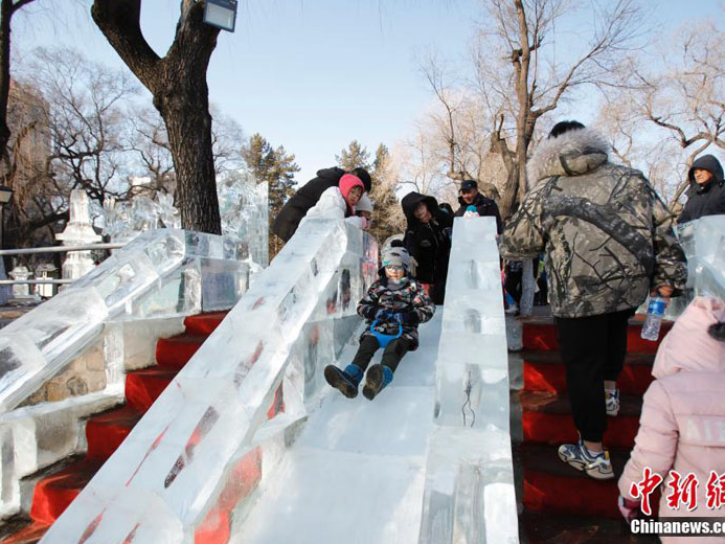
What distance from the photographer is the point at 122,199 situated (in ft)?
96.4

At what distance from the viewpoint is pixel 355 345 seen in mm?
3602

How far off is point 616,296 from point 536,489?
978 mm

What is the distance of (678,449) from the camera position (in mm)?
1566

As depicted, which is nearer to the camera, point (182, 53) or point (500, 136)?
point (182, 53)

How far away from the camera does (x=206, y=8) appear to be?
5.61 metres

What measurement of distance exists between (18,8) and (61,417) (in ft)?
36.6

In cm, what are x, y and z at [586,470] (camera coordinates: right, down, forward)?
(105, 93, 221)

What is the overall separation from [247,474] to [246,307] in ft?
2.89

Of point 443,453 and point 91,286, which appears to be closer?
point 443,453

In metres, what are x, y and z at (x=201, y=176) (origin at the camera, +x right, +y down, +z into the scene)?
(-2.05, -1.22, 6.01)

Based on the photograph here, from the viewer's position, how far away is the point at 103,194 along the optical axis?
92.5 ft

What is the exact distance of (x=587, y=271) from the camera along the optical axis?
218cm

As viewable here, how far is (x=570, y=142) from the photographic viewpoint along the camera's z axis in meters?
2.30

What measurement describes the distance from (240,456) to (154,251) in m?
2.37

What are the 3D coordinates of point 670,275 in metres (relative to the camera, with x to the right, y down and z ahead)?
(1.47, 0.02, 2.24)

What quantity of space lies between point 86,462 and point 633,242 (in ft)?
10.8

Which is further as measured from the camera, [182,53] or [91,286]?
[182,53]

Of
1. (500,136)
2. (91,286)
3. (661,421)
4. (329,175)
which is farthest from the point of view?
(500,136)

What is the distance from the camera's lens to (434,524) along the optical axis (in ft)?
5.33

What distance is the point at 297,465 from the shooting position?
2.41 m

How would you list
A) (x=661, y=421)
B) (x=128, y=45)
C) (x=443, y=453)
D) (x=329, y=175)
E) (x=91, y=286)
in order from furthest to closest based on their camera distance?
1. (x=128, y=45)
2. (x=329, y=175)
3. (x=91, y=286)
4. (x=443, y=453)
5. (x=661, y=421)

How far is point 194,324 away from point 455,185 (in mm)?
22050
